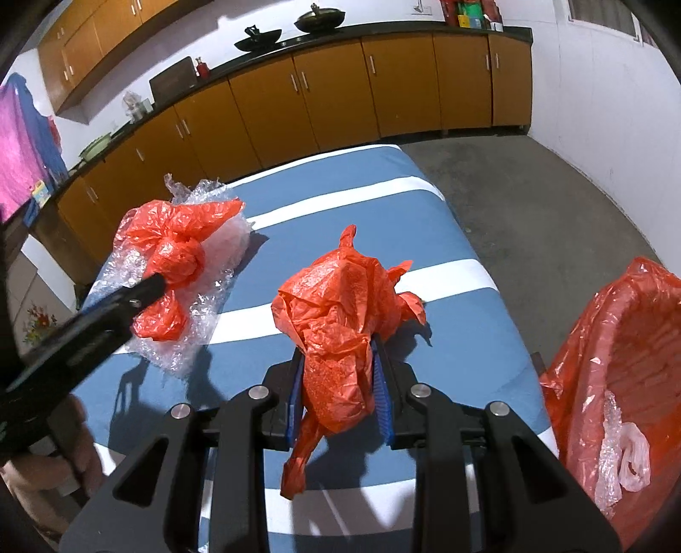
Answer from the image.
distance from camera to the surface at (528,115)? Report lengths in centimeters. 122.0 cm
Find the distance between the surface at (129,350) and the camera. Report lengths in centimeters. 19.1 cm
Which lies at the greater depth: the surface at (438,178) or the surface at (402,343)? the surface at (438,178)
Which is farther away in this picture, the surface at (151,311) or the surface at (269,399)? the surface at (151,311)
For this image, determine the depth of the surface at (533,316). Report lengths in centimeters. 61.5 cm
